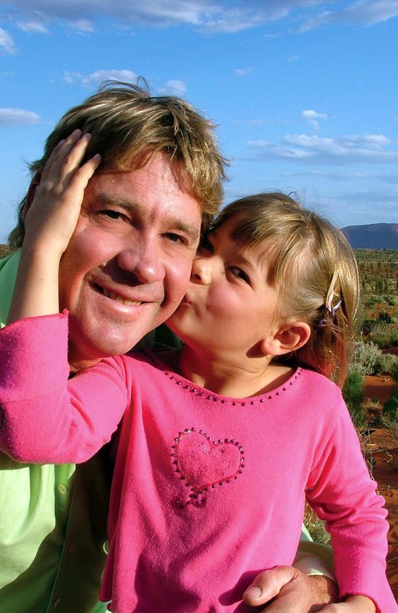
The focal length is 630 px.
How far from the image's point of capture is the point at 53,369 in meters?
1.86

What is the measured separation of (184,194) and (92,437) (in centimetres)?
92

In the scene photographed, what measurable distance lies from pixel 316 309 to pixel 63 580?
147 cm

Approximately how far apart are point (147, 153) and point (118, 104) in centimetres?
22

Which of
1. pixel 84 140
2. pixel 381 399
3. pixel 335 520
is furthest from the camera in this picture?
pixel 381 399

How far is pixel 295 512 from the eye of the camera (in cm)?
241

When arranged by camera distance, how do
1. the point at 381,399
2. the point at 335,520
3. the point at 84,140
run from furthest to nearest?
the point at 381,399
the point at 335,520
the point at 84,140

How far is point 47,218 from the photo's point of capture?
6.70ft

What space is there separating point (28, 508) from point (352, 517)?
1255 millimetres

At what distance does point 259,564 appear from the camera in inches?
89.9

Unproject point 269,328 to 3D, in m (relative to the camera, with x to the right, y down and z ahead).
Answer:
(0.29, 0.09, 2.54)

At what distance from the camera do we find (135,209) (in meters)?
2.17

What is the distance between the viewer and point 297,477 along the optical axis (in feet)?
7.84

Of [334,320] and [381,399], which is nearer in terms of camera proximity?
[334,320]

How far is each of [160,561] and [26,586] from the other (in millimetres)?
535

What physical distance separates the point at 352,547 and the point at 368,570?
4.2 inches

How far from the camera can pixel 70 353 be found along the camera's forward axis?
7.51 feet

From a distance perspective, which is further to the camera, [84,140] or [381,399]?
[381,399]

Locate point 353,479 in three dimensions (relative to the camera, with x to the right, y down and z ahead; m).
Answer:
(0.62, 0.69, 2.49)

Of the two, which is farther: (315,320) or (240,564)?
(315,320)

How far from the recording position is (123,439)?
236cm

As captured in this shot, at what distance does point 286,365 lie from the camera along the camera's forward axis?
278 centimetres

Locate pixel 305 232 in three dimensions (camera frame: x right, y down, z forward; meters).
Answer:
(0.45, -0.31, 2.63)
